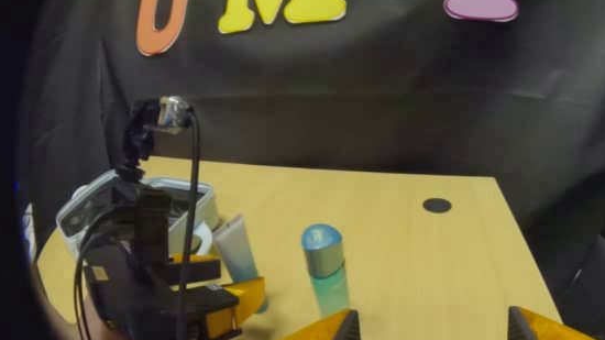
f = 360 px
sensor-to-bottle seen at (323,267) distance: 291 millimetres
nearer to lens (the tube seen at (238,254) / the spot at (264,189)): the tube seen at (238,254)
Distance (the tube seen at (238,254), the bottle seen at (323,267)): 110 millimetres
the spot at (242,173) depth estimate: 847 millimetres
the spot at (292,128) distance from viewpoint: 810 millimetres
